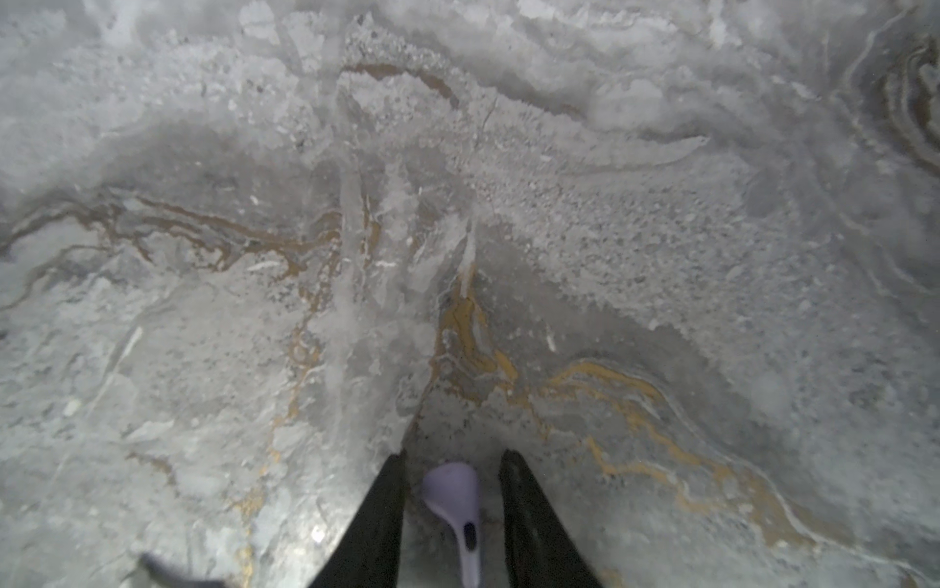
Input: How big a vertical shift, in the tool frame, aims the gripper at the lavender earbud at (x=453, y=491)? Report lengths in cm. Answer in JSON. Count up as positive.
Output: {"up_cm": -0.6}
